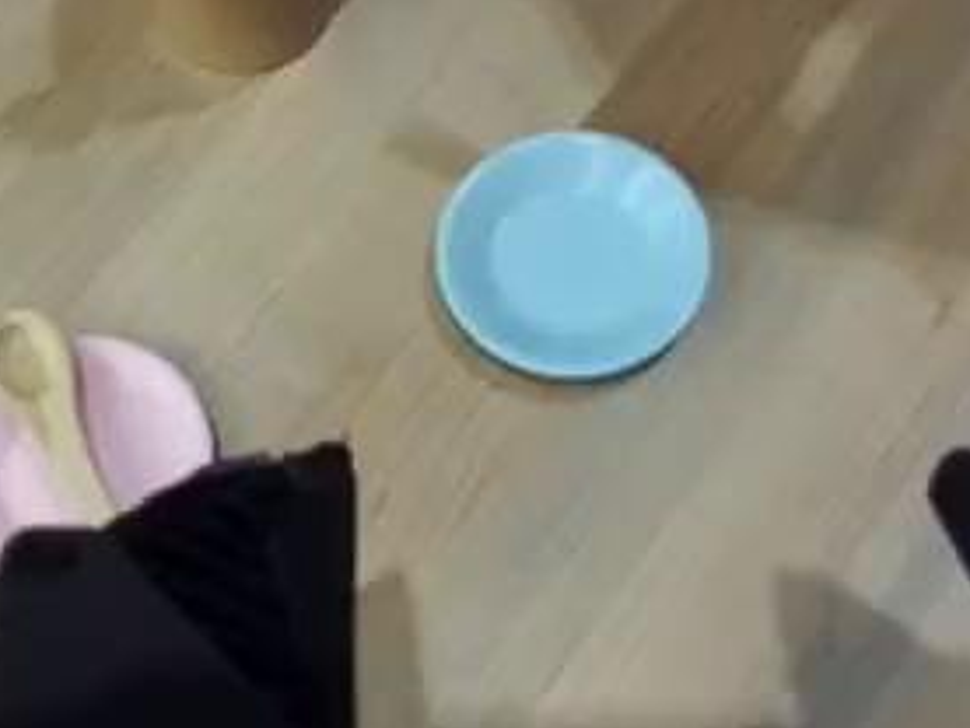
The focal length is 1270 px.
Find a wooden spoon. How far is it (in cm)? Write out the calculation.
Position in the image: (29, 351)
Edges: (16, 312), (67, 497)
Span in the image = sqrt((67 - 16)**2 + (497 - 312)**2) = 192 px
Physical span ~ 5.8 cm
Distance from the camera = focal length * physical span / span in the image = 1270 * 5.8 / 192 = 38.4 cm
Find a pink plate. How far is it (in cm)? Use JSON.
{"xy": [138, 400], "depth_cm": 37.2}
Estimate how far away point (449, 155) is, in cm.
39.9
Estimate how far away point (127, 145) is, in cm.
41.1
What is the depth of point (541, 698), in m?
0.340
